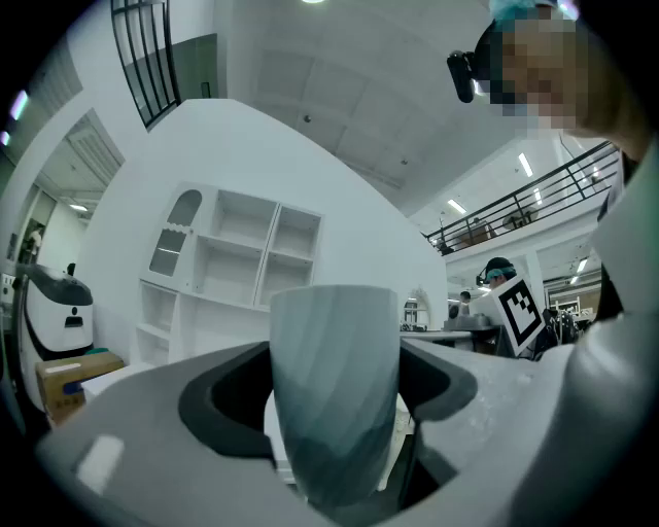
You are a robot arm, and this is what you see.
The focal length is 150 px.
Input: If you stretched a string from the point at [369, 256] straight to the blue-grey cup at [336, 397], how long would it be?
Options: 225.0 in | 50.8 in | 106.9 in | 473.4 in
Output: 50.8 in
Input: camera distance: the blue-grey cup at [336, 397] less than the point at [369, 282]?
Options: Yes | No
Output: Yes
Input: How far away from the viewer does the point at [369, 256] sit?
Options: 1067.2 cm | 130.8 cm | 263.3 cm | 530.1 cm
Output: 130.8 cm
